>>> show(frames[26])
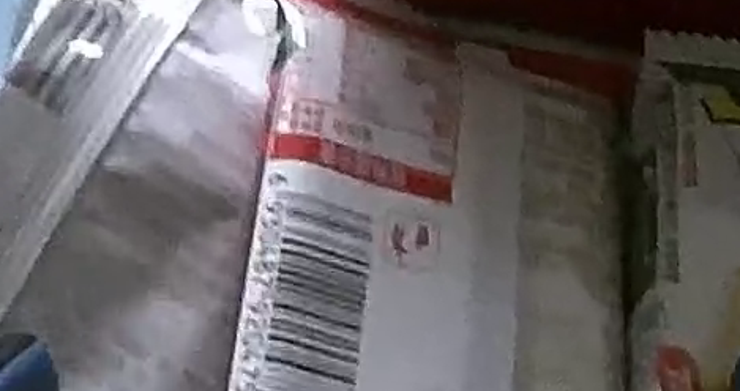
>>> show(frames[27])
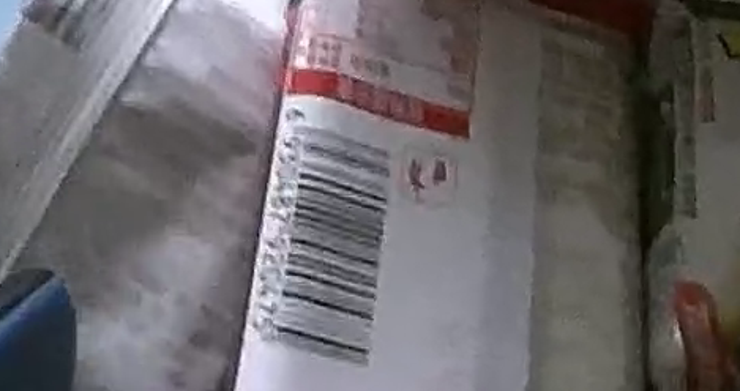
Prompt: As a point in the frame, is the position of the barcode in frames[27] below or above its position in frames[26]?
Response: above

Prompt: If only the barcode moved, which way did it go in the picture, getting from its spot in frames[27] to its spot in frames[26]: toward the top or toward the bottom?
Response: toward the bottom

